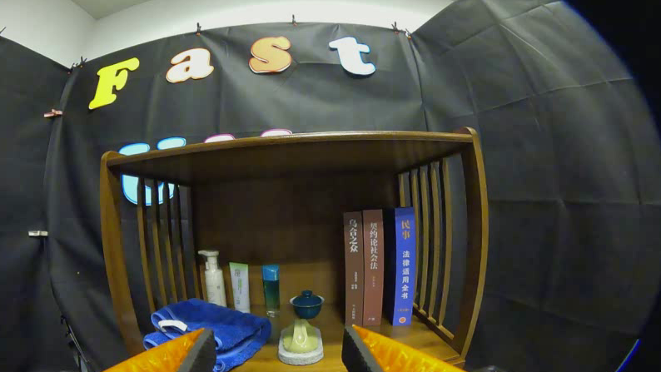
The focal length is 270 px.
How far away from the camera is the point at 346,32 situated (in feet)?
4.19

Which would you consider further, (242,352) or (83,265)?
(83,265)

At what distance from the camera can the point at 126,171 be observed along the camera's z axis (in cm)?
35.8

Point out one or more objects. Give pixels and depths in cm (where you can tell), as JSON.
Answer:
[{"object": "dark teal lidded cup", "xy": [308, 305], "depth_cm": 51.3}, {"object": "pale stand", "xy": [300, 345], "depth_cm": 34.9}, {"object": "white pump bottle", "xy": [214, 278], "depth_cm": 53.6}, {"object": "wooden top shelf", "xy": [289, 149], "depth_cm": 37.2}, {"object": "teal bottle", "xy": [270, 290], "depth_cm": 54.7}, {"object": "folded blue towel", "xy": [219, 331]}]

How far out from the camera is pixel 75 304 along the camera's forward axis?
736 millimetres

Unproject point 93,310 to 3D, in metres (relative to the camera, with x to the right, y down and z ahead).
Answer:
(-1.107, 0.652, 0.788)

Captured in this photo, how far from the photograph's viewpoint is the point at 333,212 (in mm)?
669

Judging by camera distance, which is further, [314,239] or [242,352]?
[314,239]

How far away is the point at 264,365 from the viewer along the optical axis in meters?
0.33

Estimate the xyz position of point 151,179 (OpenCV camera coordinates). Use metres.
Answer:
(-0.348, -0.026, 0.454)

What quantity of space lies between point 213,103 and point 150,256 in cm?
86.0

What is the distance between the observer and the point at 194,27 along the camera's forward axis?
118.3cm

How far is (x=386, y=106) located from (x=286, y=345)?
1106 millimetres

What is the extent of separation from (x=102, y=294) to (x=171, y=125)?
0.97 m

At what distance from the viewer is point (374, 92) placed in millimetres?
1166

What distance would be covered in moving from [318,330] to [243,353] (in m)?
0.15

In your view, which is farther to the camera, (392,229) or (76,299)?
(76,299)

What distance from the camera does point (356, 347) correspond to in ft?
0.35
